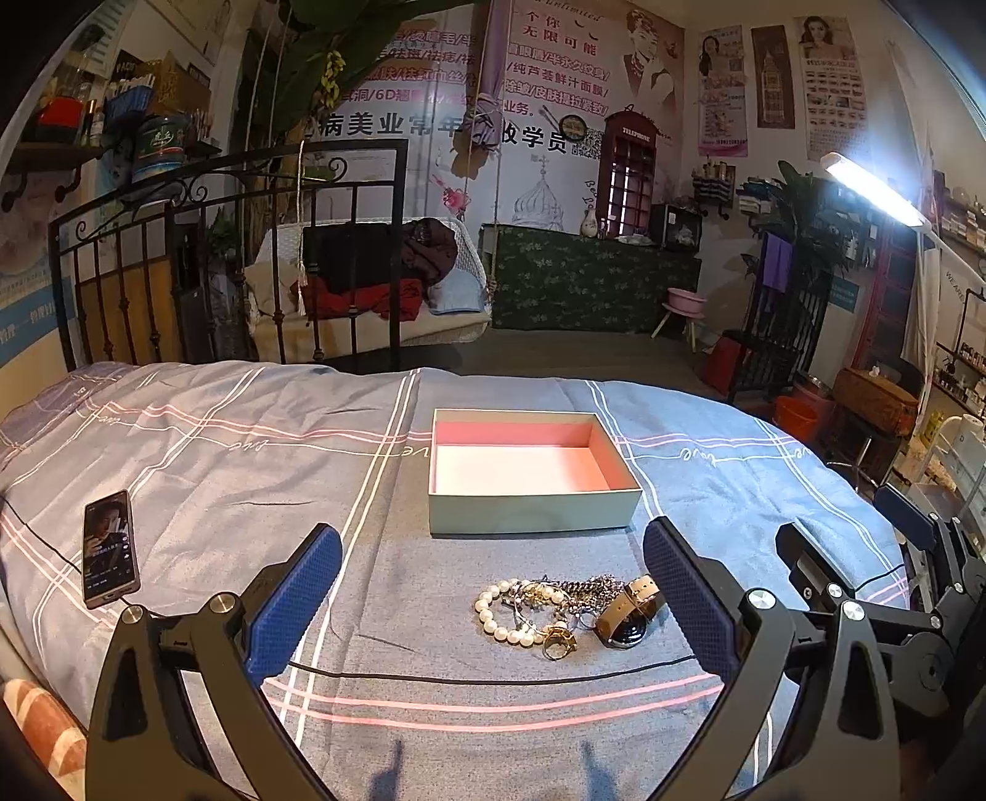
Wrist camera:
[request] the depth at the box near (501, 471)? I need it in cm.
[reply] About 42.0 centimeters from the camera.
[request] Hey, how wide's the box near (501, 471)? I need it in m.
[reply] roughly 0.214 meters
